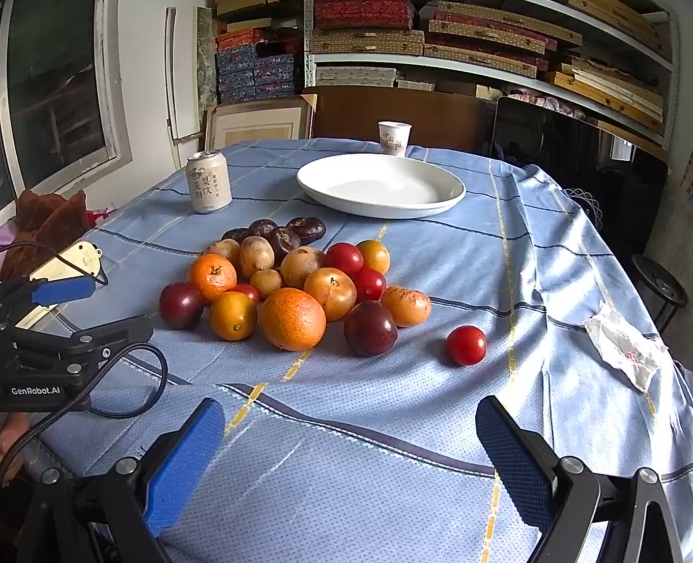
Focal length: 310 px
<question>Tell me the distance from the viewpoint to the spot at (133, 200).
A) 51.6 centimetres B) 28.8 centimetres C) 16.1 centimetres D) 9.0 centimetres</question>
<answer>A)</answer>
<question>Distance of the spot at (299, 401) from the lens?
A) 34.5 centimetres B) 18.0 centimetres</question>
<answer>B)</answer>
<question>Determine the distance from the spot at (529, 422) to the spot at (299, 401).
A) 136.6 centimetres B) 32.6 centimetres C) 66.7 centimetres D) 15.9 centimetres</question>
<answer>D)</answer>
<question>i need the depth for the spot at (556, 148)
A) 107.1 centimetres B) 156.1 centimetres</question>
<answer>A)</answer>
